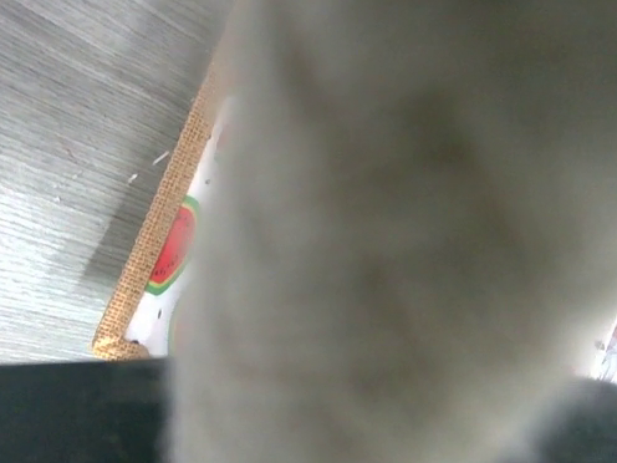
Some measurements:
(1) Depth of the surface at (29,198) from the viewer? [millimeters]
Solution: 221 mm.
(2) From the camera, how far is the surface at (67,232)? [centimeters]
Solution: It's about 23.6 cm away.
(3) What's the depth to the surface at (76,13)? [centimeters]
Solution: The surface at (76,13) sits about 20.2 cm away.
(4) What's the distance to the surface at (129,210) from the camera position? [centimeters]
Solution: Depth: 24.8 cm.
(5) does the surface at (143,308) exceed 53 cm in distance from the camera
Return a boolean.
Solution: False
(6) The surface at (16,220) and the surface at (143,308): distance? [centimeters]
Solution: Approximately 7.1 cm.
